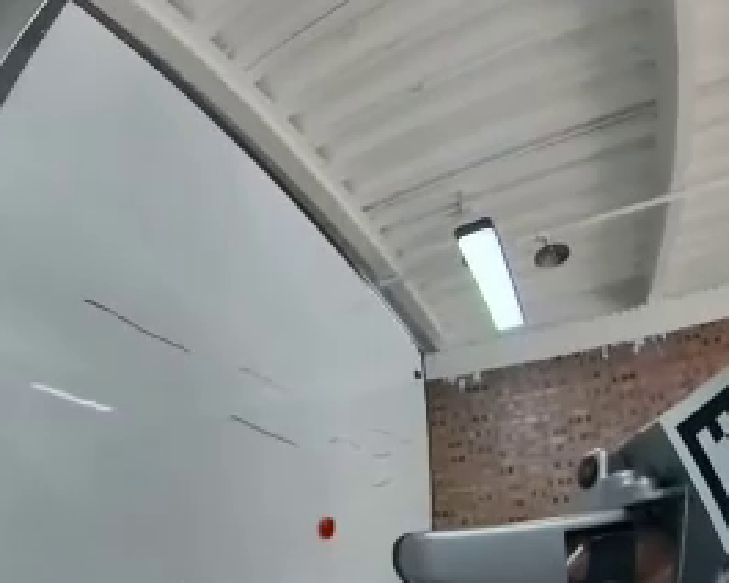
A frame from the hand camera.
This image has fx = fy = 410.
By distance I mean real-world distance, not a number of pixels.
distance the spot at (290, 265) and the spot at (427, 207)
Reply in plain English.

It's about 2.474 m.

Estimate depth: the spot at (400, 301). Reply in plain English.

It's 3.679 m away.

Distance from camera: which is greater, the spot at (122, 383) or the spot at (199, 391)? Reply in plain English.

The spot at (199, 391) is further.

